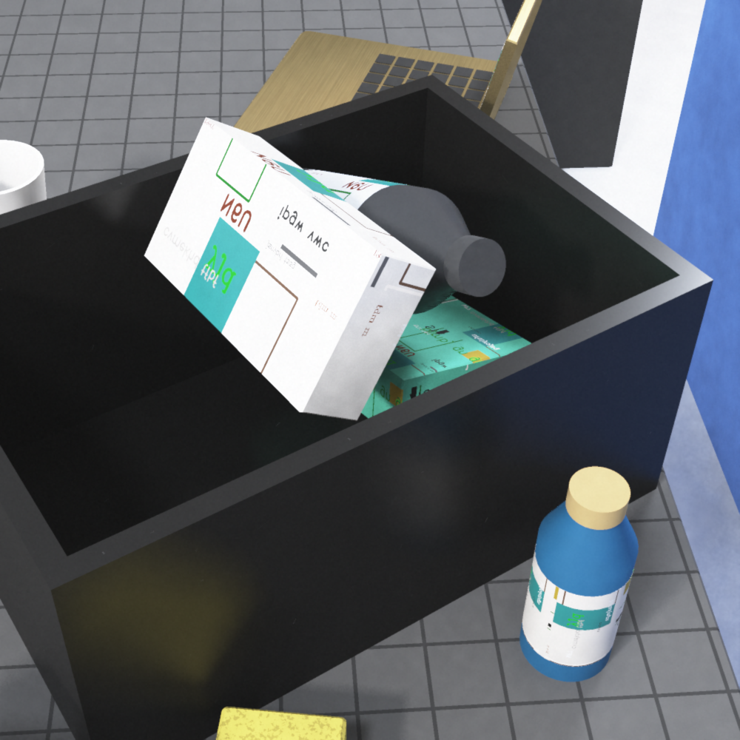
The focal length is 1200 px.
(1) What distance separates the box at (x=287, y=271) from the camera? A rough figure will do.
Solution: 62 centimeters
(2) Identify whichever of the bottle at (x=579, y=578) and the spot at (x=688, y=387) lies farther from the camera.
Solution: The spot at (x=688, y=387)
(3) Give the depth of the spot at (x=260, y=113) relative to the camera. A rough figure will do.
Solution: 107 centimeters
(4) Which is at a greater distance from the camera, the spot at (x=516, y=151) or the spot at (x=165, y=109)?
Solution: The spot at (x=165, y=109)
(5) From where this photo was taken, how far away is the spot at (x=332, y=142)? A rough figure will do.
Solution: 77 centimeters
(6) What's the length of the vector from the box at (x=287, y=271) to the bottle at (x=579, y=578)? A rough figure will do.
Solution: 21 centimeters
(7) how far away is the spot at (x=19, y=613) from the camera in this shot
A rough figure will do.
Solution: 63 centimeters
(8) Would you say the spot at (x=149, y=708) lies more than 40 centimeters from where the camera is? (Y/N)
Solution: Y
